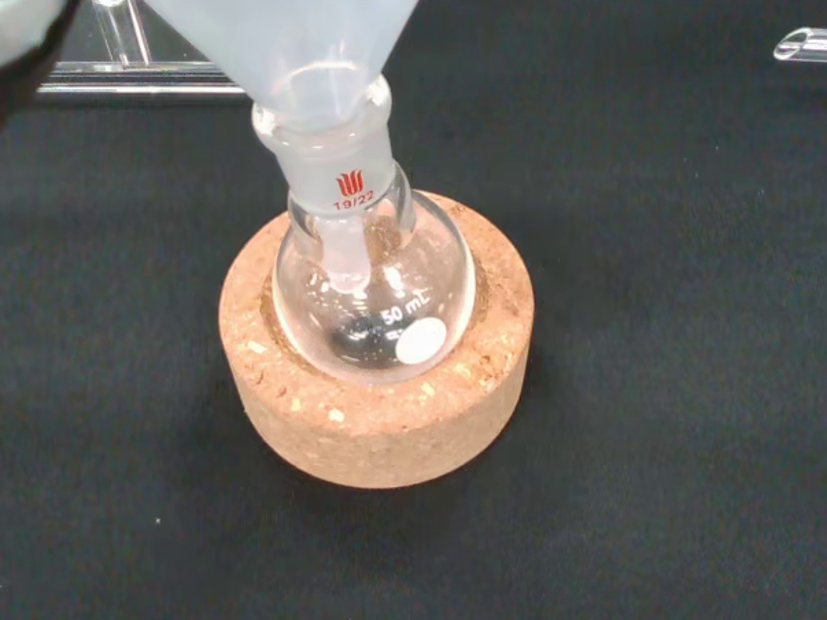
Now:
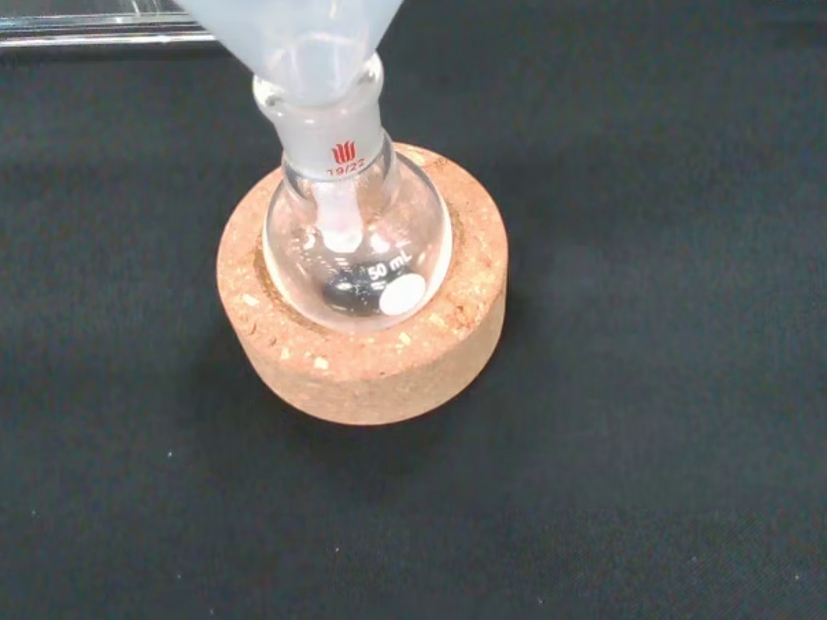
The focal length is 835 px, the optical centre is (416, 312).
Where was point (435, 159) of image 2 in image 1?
[452, 206]
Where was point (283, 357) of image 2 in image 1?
[294, 408]
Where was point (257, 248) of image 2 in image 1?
[263, 294]
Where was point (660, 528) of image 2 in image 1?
[706, 603]
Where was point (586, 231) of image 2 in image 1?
[604, 285]
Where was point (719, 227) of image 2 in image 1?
[741, 283]
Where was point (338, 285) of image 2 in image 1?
[352, 332]
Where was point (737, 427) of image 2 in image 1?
[779, 491]
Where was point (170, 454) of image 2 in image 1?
[159, 521]
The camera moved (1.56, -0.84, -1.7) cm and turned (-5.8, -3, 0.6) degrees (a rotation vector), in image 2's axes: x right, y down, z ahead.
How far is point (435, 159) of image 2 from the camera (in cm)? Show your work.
In image 1: (452, 206)
Lens distortion: small
Without the rotation = (452, 206) rotated by (5.8, 3, -0.6) degrees = (495, 118)
Shift in x = 495 - 435 = 60 px
Pixels from centre = 495 - 416 = 79 px
Depth = (focal length · move right - pixels from centre · move ahead) / shift = (835 · 1.56 - 79 · (-1.7)) / 60 = (1302.6 - (-134.3)) / 60 = 1436.9 / 60 = 23.9 cm
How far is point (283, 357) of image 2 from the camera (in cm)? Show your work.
In image 1: (294, 408)
Lens distortion: small
Without the rotation = (294, 408) rotated by (5.8, 3, -0.6) degrees = (340, 324)
Shift in x = 340 - 283 = 57 px
Pixels from centre = 340 - 416 = -76 px
Depth = (focal length · move right - pixels from centre · move ahead) / shift = (835 · 1.56 - (-76) · (-1.7)) / 57 = (1302.6 - 129.2) / 57 = 1173.4 / 57 = 20.6 cm
